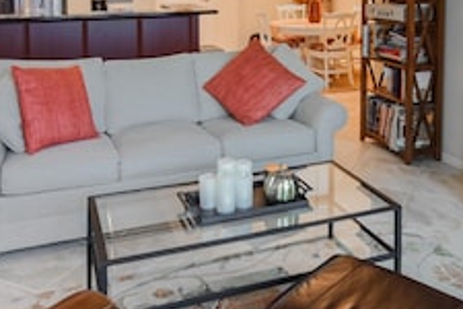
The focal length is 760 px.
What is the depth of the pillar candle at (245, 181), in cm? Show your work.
Endpoints: (243, 159), (245, 210)
Physical size ≈ 20.7 cm
Size in the image = √((245 − 243)² + (210 − 159)²) = 51 px
Depth = focal length × physical size / size in the image = 760 × 20.7 / 51 = 308.5 cm
